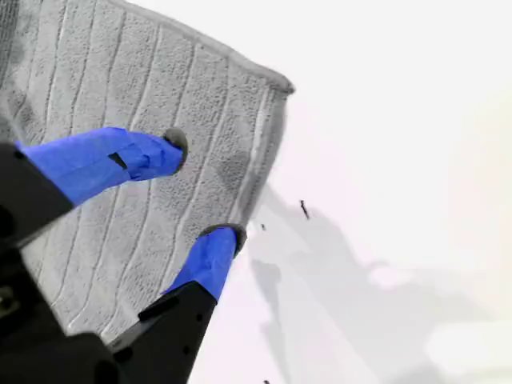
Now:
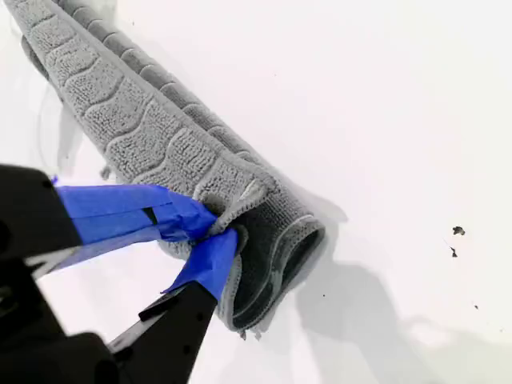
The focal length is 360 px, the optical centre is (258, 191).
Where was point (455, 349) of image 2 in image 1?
out of view
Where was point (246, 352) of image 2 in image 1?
out of view
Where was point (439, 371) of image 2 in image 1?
out of view
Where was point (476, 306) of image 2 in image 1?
out of view
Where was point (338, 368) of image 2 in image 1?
out of view
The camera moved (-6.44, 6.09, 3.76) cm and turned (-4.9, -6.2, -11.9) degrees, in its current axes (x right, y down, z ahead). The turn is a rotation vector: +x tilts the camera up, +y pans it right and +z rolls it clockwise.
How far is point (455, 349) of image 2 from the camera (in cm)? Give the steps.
In image 1: out of view, so can't triangulate
Estimated depth ≈ 14.2 cm
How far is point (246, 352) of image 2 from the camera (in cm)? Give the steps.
In image 1: out of view, so can't triangulate
Estimated depth ≈ 20.0 cm
